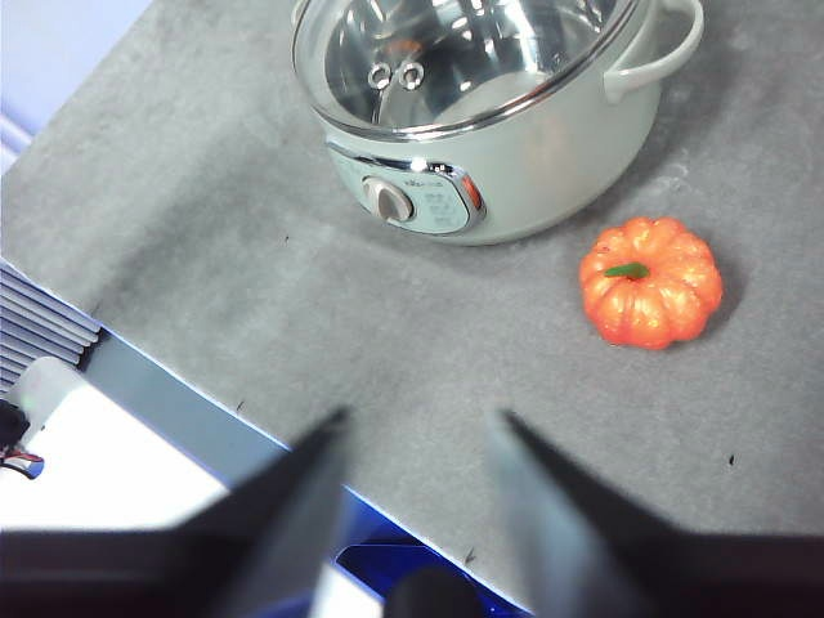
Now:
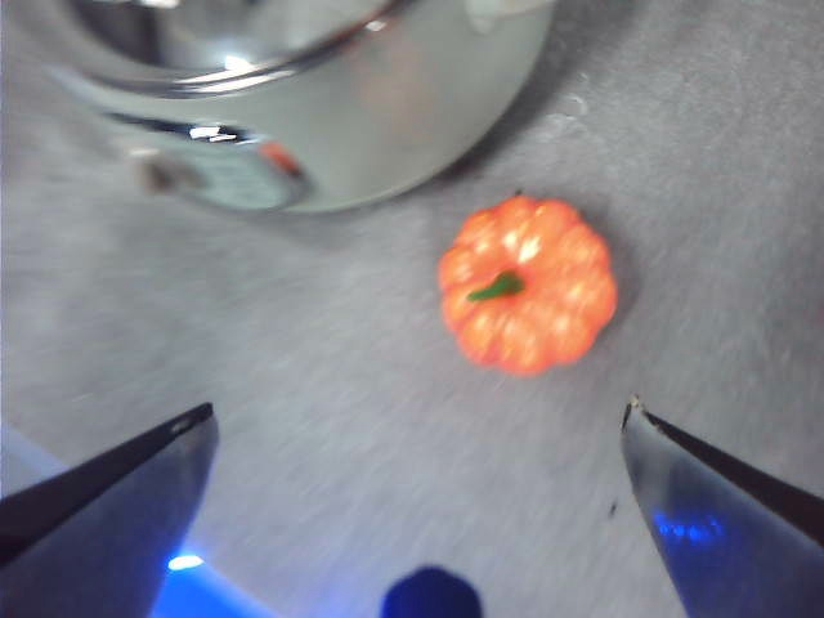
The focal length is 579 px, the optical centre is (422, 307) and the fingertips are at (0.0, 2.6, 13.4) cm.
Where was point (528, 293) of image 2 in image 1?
[652, 276]
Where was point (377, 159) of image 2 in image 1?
[533, 194]
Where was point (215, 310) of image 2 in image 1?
[399, 321]
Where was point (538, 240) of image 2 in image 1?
[657, 240]
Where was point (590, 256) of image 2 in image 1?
[698, 251]
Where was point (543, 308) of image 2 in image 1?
[664, 286]
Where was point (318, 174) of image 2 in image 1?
[490, 204]
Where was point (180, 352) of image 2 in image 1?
[372, 350]
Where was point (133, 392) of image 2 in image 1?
[334, 379]
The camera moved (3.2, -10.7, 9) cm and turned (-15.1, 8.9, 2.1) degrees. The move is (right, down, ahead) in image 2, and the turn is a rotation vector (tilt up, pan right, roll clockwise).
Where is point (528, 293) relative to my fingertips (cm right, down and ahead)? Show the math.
Match in image 1: (652, 276)
Lens distortion: small
With the camera's turn undone = (652, 276) rotated by (15.1, -8.9, -2.1) degrees = (558, 115)
Disparity in y = 115 - 293 = -178 px
Pixels from centre = 115 - 307 = -192 px
Depth = (focal length * move down - pixels from centre * move ahead) / disparity = (579 * (-10.7) - (-192) * 9) / (-178) = (-6195.3 - (-1728)) / (-178) = -4467.3 / (-178) = 25.1 cm
Right of the camera = (x - centre x) * depth / focal length = (528 - 422) * 25.1 / 579 = 4.6 cm
Down from the camera = (y - centre y) * depth / focal length = (293 - 307) * 25.1 / 579 = -0.6 cm
Offset = (right, down, depth) - fingertips = (4.6, -0.6, 25.1) - (0.0, 2.6, 13.4) = (4.6, -3.2, 11.7) cm
Between the fingers? no
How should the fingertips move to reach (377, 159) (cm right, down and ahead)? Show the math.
Match in image 1: (533, 194)
Lens distortion: small
With the camera's turn undone = (533, 194) rotated by (15.1, -8.9, -2.1) degrees = (440, 24)
Disparity in y = 24 - 159 = -135 px
Pixels from centre = 24 - 307 = -283 px
Depth = (focal length * move down - pixels from centre * move ahead) / disparity = (579 * (-10.7) - (-283) * 9) / (-135) = (-6195.3 - (-2547)) / (-135) = -3648.3 / (-135) = 27.0 cm
Right of the camera = (x - centre x) * depth / focal length = (377 - 422) * 27.0 / 579 = -2.1 cm
Down from the camera = (y - centre y) * depth / focal length = (159 - 307) * 27.0 / 579 = -6.9 cm
Offset = (right, down, depth) - fingertips = (-2.1, -6.9, 27.0) - (0.0, 2.6, 13.4) = (-2.1, -9.5, 13.6) cm
Between the fingers? no
